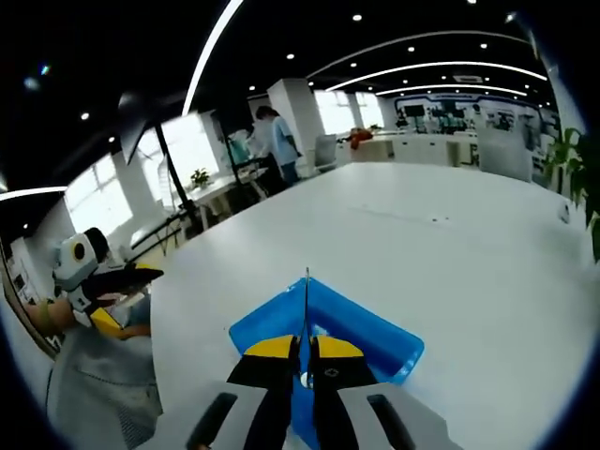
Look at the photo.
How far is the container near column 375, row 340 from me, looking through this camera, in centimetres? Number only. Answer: 17.5
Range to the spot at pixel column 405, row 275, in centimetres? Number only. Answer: 26.9
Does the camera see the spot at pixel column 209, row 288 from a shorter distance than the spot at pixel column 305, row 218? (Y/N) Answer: Y
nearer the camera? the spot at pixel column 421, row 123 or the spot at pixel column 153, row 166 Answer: spot at pixel column 153, row 166
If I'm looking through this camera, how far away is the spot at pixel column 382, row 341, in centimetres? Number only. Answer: 16.5
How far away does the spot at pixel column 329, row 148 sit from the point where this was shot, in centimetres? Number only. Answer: 199.3
